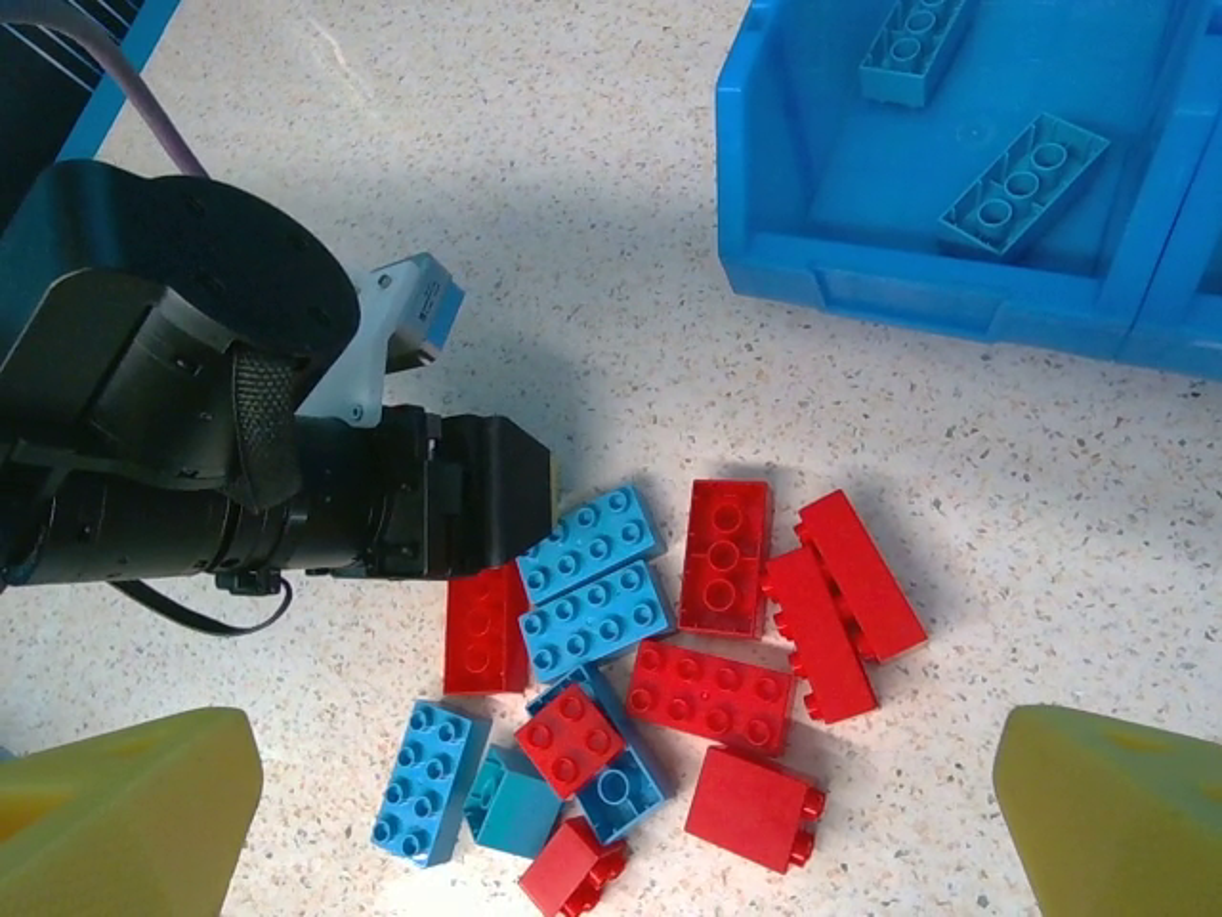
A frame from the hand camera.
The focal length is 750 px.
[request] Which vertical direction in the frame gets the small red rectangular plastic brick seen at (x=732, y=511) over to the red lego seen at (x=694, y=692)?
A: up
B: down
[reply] B
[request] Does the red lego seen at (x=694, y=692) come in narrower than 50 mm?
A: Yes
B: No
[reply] A
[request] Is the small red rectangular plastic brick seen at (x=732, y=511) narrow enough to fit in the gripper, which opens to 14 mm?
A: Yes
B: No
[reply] B
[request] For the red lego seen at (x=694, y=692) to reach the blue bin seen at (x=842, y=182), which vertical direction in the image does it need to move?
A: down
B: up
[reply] B
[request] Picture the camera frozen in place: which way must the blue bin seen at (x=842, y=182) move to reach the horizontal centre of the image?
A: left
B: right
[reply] A
